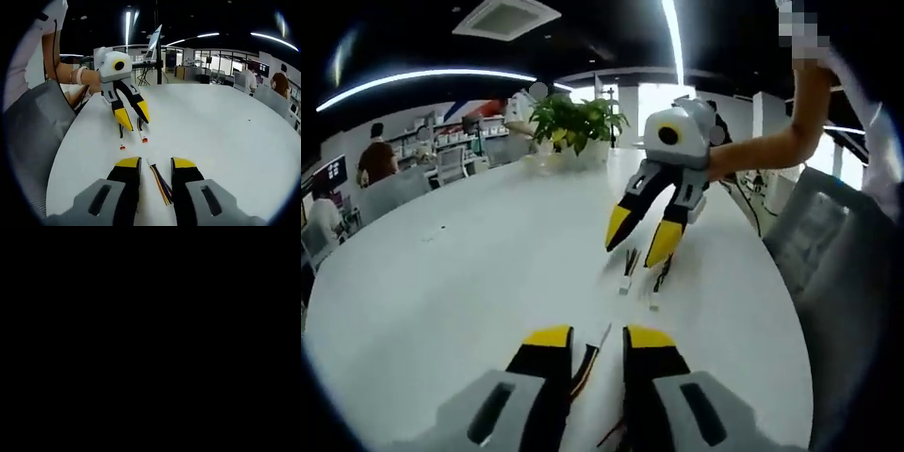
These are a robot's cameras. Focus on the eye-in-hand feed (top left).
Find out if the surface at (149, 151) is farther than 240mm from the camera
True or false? false
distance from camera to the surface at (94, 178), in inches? 4.4in
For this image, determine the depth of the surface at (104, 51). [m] 0.171m
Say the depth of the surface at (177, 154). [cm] 16.5cm
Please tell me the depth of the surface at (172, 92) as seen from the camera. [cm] 48.5cm
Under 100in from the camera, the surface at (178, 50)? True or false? false
